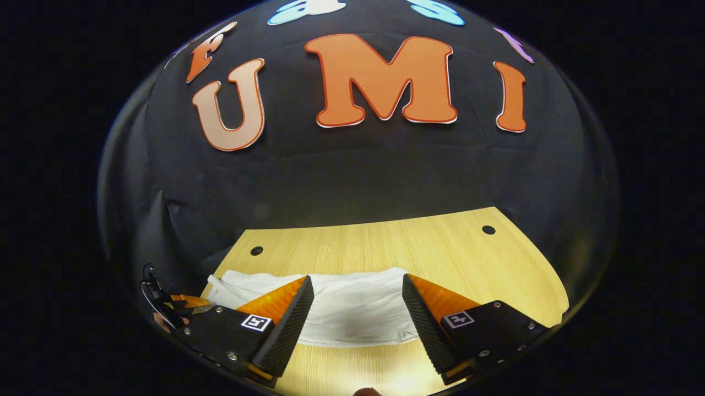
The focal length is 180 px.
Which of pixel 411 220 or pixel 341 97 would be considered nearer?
pixel 341 97

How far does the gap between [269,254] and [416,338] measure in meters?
0.544

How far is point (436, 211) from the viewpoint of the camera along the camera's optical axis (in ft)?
2.020

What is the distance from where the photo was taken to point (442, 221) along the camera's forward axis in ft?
1.953

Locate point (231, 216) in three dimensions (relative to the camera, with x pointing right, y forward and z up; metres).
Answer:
(-0.532, 0.696, -0.006)

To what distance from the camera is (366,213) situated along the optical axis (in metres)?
0.638

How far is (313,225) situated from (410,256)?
1.267 feet

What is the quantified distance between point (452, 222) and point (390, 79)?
553mm

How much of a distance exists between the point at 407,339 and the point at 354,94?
2.037ft

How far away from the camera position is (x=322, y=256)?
55.2 cm

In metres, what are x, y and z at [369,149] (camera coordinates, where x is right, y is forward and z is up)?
(0.055, 0.461, 0.202)

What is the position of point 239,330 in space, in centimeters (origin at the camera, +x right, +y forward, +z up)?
(-5.3, 5.7, -6.3)

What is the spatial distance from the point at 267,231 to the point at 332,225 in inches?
11.17

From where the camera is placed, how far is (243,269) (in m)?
0.527

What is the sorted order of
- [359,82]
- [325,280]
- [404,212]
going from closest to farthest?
[359,82], [325,280], [404,212]

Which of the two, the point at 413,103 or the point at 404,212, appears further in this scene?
the point at 404,212

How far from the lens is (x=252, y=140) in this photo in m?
0.446

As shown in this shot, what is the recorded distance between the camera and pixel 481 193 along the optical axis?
53.9 centimetres

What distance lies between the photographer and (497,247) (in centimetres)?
42.7

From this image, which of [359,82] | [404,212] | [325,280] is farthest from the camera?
[404,212]

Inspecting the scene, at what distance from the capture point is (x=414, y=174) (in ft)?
1.672

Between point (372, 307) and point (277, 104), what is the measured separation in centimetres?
60.7

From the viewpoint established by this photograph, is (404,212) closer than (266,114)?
No
